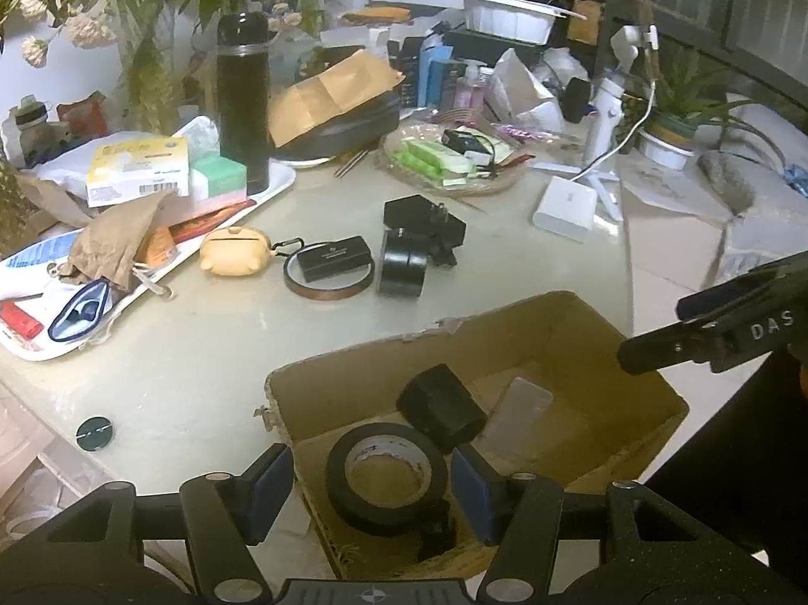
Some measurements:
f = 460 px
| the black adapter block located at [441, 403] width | 5.6 cm |
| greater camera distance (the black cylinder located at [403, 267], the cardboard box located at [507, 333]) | The black cylinder |
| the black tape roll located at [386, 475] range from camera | 28.4 cm |
